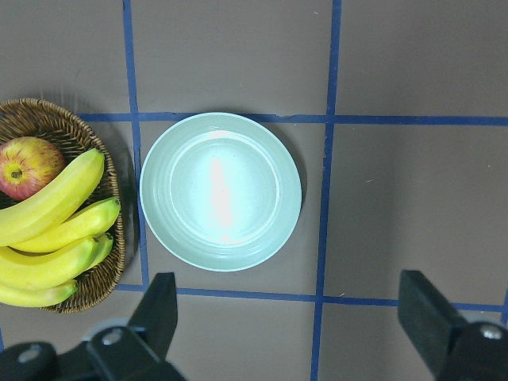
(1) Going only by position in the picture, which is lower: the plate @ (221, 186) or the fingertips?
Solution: The fingertips.
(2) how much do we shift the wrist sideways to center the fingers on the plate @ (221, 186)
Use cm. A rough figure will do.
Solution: 7 centimeters left.
